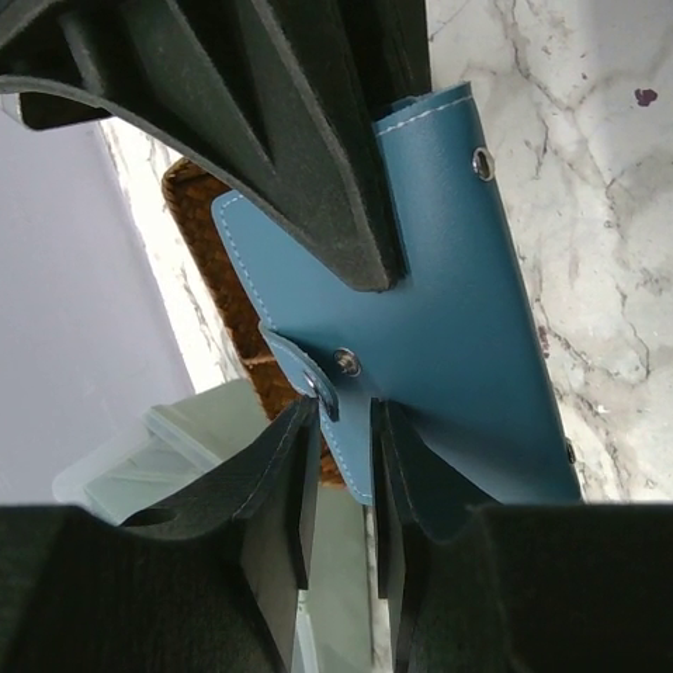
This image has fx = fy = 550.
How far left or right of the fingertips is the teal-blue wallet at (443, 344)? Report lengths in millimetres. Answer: My estimate is 23 mm right.
